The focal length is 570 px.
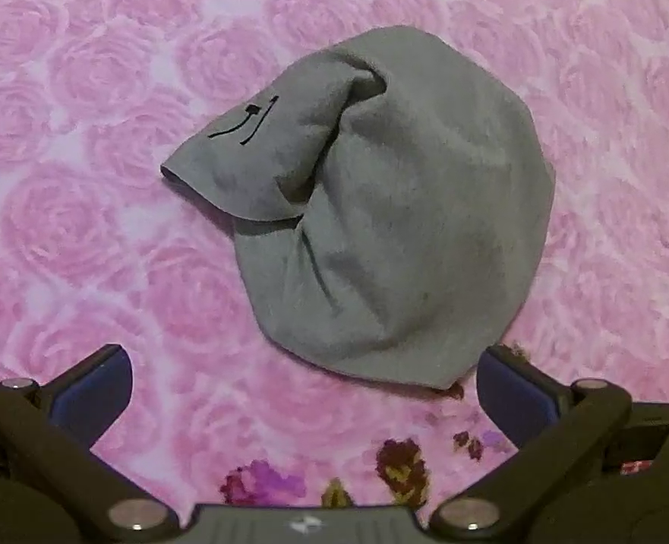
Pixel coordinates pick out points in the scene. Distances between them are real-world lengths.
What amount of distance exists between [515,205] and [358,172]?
0.464ft

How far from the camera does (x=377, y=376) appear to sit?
461 millimetres

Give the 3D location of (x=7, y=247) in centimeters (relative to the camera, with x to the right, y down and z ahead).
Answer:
(-30.9, -1.7, 47.4)

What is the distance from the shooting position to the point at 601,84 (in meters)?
0.670

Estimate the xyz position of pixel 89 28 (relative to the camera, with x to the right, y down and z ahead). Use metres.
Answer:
(-0.299, -0.293, 0.599)

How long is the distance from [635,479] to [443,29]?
69.8 centimetres

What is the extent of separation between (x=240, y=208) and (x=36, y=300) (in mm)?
203

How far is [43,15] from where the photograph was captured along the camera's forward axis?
60.1cm

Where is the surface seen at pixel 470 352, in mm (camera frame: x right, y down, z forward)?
(114, 69, 463)

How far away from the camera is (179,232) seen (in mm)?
506

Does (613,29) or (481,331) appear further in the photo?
(613,29)

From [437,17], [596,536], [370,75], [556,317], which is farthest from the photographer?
[437,17]

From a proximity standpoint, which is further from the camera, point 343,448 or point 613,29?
point 613,29

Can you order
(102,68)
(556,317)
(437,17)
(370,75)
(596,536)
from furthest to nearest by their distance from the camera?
(437,17), (102,68), (556,317), (370,75), (596,536)

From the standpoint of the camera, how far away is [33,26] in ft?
1.943

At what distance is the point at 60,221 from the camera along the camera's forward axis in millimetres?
494

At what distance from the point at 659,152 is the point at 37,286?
0.728 metres

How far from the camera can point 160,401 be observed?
43.8 centimetres

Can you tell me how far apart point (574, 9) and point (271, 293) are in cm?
63.0

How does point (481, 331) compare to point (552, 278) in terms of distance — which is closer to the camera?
point (481, 331)

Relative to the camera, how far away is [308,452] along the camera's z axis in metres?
0.438

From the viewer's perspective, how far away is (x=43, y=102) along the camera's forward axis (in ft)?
1.804

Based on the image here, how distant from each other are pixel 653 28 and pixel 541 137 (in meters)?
0.375
